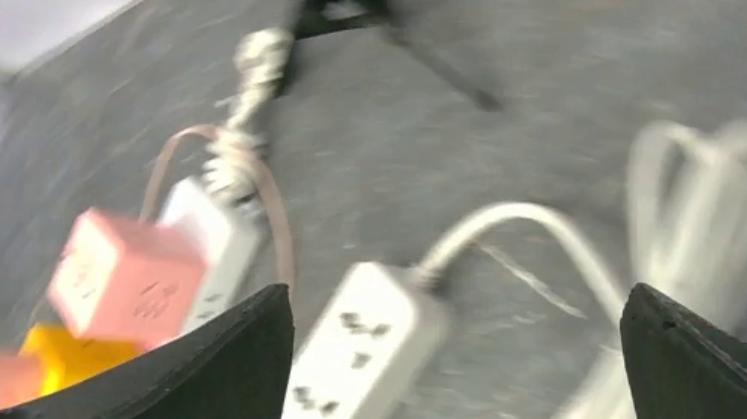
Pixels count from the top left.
Input: After rotating the image 360 degrees, does the white power strip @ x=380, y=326 appear to the left of the plug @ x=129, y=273? Return JSON.
Output: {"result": "no"}
Input: After rotating the image 360 degrees, is the plug on the right or left of the white power strip? Return JSON.
Output: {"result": "left"}
